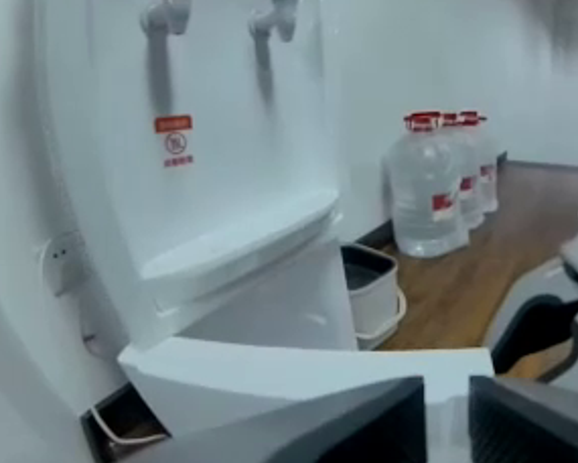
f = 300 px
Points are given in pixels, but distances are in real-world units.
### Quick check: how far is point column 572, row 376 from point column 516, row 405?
It's about 4.3 inches.

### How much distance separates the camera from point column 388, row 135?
41.2 inches, roughly.

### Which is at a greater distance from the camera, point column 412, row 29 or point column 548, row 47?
Farther: point column 548, row 47

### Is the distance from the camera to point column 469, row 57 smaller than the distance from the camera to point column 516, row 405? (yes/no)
No

